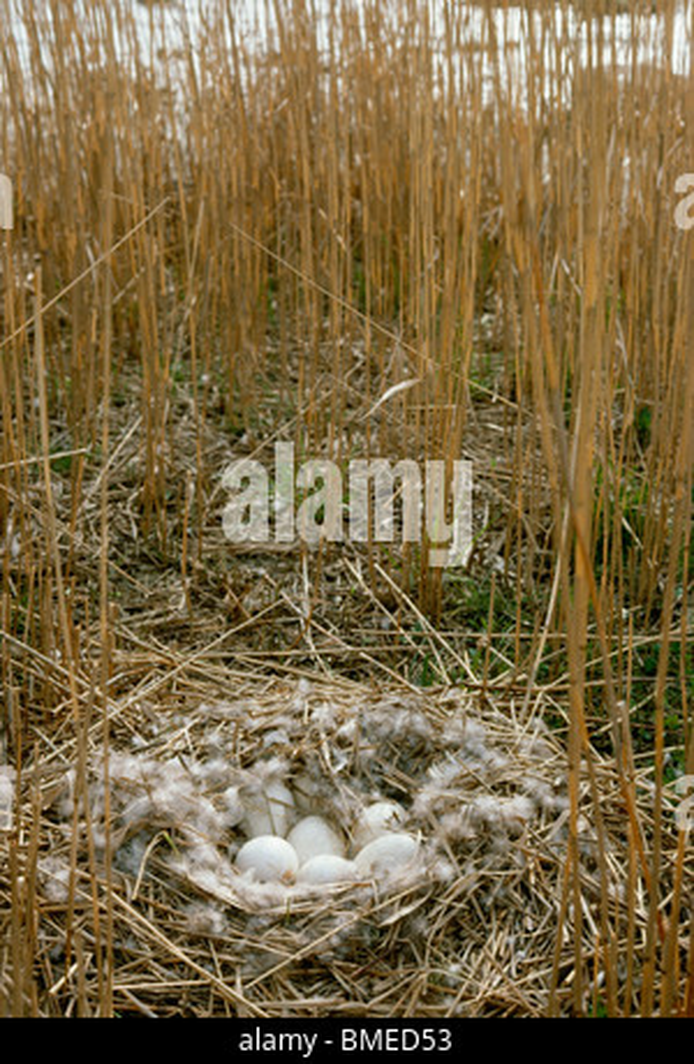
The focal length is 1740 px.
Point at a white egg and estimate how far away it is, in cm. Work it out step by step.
Location: (387, 854)
Opposite edges: (357, 868), (417, 843)
Span in the image = sqrt((417 - 357)^2 + (868 - 843)^2) = 65 px
True span ≈ 8.1 cm
Depth = focal length * true span / span in the image = 1740 * 8.1 / 65 = 216.8 cm
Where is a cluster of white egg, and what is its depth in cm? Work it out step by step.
Location: (320, 843)
Opposite edges: (248, 840), (417, 850)
Span in the image = sqrt((417 - 248)^2 + (850 - 840)^2) = 169 px
True span ≈ 21.4 cm
Depth = focal length * true span / span in the image = 1740 * 21.4 / 169 = 220.3 cm
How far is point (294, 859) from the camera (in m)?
2.19
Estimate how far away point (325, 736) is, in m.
2.38
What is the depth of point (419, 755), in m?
2.38
